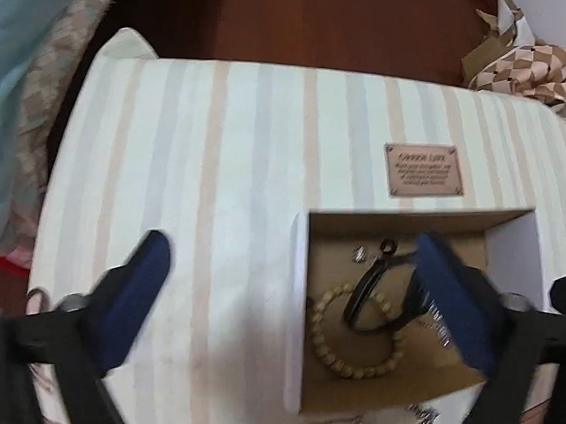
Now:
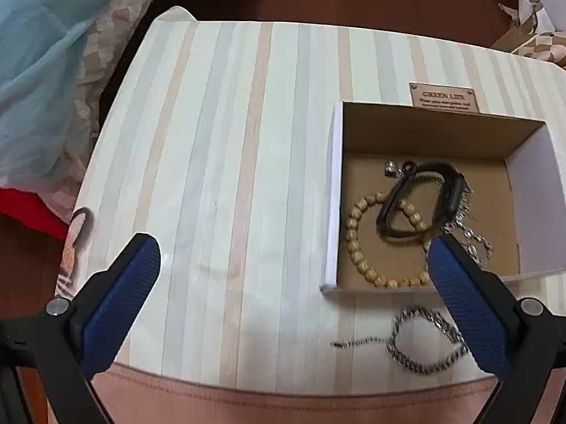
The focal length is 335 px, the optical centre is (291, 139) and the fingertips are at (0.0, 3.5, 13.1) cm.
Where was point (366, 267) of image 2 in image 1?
[332, 360]
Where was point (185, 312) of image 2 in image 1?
[154, 399]
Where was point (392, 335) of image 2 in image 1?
[357, 416]
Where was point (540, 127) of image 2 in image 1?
[527, 213]
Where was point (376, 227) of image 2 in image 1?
[343, 320]
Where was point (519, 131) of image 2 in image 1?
[504, 215]
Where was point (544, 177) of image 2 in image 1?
[525, 263]
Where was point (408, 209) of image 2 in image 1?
[377, 298]
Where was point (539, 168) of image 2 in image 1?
[521, 254]
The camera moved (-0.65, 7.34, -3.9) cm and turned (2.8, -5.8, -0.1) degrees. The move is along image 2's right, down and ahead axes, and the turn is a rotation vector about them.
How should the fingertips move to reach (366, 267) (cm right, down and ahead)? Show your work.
Same point in image 1: (332, 360)
Lens distortion: too large to triangulate
Depth: about 22.8 cm
Right of the camera: about 5.5 cm
Down from the camera: about 9.4 cm
Offset = (right, down, depth) - fingertips = (5.5, 9.4, 22.8) - (0.0, 3.5, 13.1) = (5.5, 5.9, 9.7) cm
Between the fingers? no
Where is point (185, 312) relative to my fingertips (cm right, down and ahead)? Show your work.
Same point in image 1: (154, 399)
Lens distortion: too large to triangulate
Depth: about 21.8 cm
Right of the camera: about -8.0 cm
Down from the camera: about 13.0 cm
Offset = (right, down, depth) - fingertips = (-8.0, 13.0, 21.8) - (0.0, 3.5, 13.1) = (-8.0, 9.5, 8.7) cm
Between the fingers? no
